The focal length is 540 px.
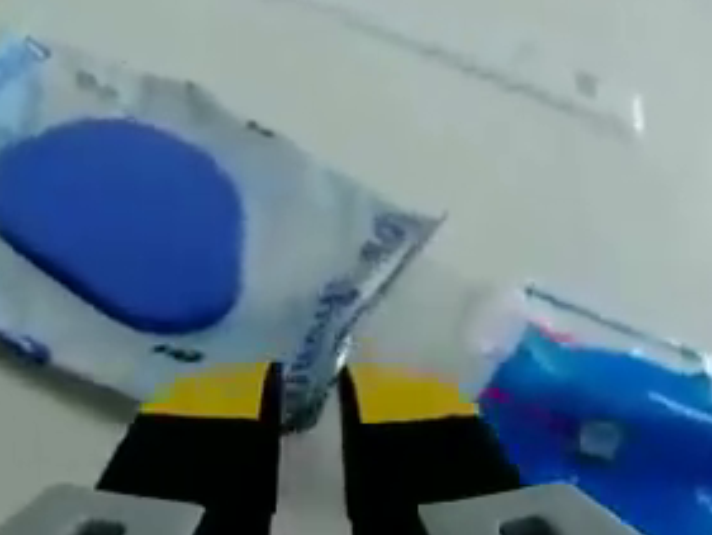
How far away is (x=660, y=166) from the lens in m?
0.26

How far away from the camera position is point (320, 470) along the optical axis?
14.8 centimetres

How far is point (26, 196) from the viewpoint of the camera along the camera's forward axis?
6.47 inches

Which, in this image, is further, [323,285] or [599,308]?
[599,308]

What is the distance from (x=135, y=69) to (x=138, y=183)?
8.9 centimetres

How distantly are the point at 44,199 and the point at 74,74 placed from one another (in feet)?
0.25

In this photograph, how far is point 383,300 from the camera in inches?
7.30

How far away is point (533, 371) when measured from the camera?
0.13 m

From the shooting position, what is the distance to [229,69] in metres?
0.24

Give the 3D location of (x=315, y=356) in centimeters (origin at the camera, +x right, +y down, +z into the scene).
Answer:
(-1.1, 2.6, 15.5)

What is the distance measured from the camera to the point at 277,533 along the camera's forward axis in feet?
0.44

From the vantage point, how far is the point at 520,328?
188 millimetres

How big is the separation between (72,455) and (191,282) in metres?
0.07

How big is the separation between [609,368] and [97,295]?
149 mm

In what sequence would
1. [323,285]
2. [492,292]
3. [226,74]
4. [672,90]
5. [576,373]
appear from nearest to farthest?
[576,373] < [323,285] < [492,292] < [226,74] < [672,90]

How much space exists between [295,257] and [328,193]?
0.03 meters

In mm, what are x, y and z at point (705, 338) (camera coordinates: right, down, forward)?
(149, 40, 197)

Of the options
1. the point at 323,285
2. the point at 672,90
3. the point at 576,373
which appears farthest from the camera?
the point at 672,90

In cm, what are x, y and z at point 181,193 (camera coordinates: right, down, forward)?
(-6.1, -2.4, 17.9)

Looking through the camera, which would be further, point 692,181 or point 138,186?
point 692,181

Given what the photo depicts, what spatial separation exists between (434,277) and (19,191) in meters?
0.15

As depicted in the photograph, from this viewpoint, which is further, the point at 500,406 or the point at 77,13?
the point at 77,13

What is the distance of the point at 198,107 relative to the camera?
208 millimetres
